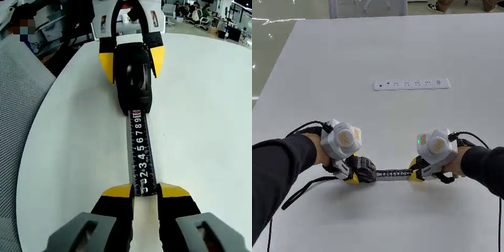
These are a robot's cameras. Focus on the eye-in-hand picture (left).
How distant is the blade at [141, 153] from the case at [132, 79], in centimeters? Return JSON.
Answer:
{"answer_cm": 8.4}
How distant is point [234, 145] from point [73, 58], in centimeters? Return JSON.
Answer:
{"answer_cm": 47.0}
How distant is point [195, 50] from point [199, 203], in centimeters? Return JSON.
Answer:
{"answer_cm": 39.8}
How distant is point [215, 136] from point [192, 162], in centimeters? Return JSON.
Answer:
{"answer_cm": 5.5}
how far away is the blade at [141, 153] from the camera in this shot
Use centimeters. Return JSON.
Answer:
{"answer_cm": 13.1}
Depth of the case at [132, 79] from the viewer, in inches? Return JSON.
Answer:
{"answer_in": 5.5}
